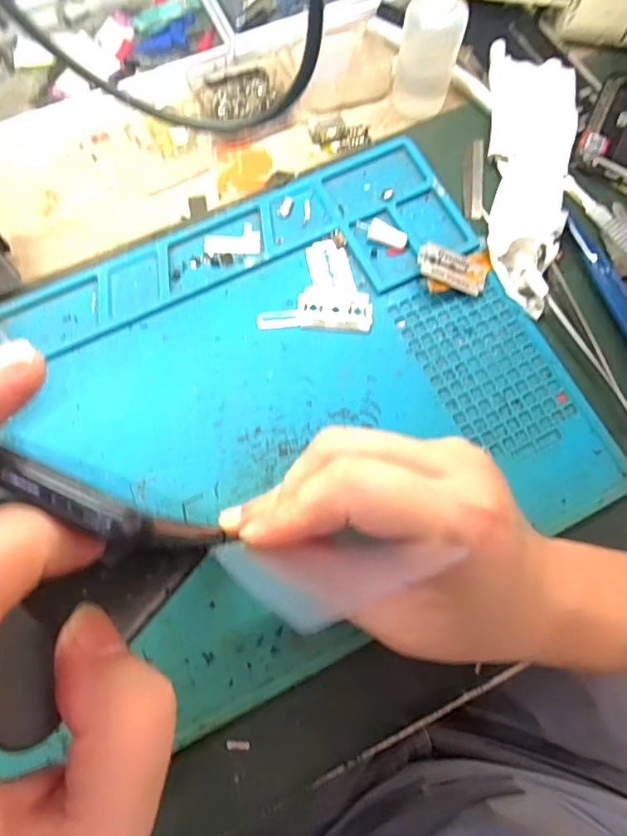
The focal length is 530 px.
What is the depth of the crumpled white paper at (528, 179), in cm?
32.1
